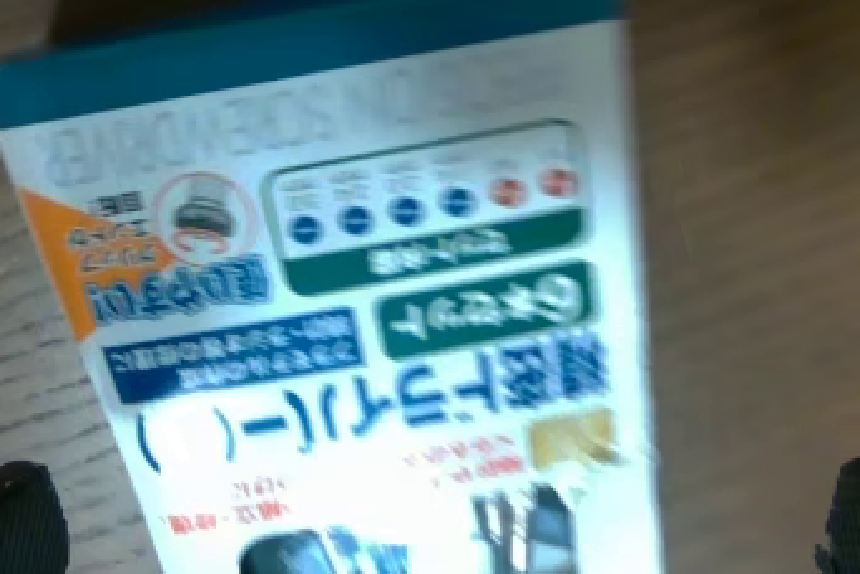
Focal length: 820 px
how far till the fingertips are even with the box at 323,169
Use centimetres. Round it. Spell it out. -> Two centimetres.
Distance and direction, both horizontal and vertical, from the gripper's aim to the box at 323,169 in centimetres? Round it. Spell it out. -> Left one centimetre, up four centimetres.
